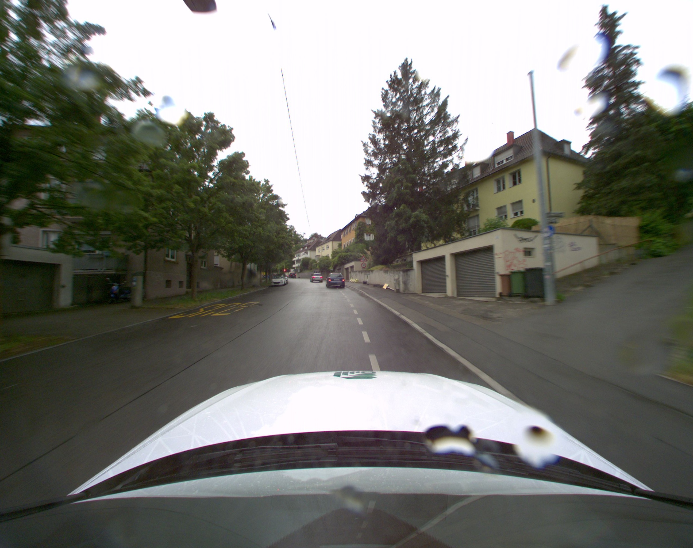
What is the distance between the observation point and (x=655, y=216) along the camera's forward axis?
13160mm

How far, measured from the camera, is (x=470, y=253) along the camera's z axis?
510 inches

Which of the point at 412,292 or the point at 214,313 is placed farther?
the point at 412,292

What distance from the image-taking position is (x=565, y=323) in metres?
6.17

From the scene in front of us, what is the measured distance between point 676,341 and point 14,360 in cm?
1268

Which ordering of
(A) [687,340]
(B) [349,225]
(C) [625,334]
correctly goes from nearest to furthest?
1. (A) [687,340]
2. (C) [625,334]
3. (B) [349,225]

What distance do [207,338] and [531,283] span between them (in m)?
10.1

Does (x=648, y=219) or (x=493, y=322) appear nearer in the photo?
(x=493, y=322)

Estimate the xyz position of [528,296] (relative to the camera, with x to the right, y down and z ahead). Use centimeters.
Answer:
(622, 85, 910)

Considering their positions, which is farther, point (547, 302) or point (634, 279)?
point (634, 279)

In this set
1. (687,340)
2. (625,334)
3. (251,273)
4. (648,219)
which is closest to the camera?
(687,340)

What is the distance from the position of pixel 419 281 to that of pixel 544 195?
948cm

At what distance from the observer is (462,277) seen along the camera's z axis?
13.4m

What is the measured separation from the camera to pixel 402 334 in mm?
6487

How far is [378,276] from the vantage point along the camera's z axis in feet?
81.3

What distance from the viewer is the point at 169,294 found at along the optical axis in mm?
18325

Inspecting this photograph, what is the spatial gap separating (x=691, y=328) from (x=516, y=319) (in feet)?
10.8

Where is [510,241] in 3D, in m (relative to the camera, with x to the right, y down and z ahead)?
(6.74, -1.30, 11.00)

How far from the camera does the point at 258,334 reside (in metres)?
6.40

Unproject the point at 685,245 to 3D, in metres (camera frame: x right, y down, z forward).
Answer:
(17.63, -1.38, 13.67)

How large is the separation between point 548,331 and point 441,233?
16.9m

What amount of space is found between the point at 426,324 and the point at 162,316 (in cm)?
1038

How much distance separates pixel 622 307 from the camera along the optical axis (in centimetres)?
656
